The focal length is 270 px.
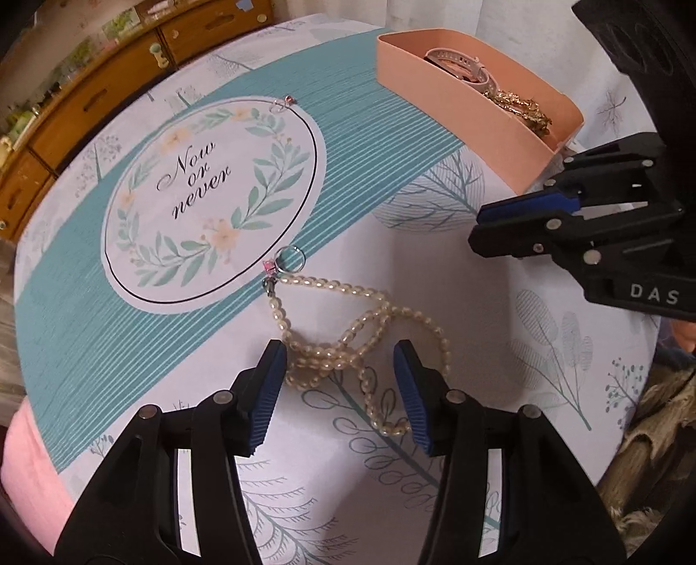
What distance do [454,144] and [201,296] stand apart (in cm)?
20.6

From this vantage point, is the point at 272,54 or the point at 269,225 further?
the point at 272,54

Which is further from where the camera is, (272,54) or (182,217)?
(272,54)

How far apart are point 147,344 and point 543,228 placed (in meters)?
0.223

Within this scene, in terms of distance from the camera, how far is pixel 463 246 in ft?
0.481

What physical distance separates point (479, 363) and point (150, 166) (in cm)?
29.5

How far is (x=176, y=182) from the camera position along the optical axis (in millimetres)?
173

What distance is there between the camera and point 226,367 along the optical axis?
128 mm

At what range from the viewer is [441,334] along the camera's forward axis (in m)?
0.130

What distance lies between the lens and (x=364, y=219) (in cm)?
15.4

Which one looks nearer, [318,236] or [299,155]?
[318,236]

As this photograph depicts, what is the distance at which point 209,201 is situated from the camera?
0.164m

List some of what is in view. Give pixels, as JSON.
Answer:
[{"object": "small ring", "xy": [290, 259]}, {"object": "pearl necklace", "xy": [348, 339]}]

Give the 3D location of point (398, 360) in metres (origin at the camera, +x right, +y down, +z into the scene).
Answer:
(0.026, 0.039, 0.114)

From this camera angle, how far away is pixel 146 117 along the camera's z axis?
0.713 feet

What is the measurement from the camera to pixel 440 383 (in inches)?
3.35

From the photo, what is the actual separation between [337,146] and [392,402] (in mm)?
166

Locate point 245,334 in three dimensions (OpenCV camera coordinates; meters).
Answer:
(-0.051, 0.033, 0.134)
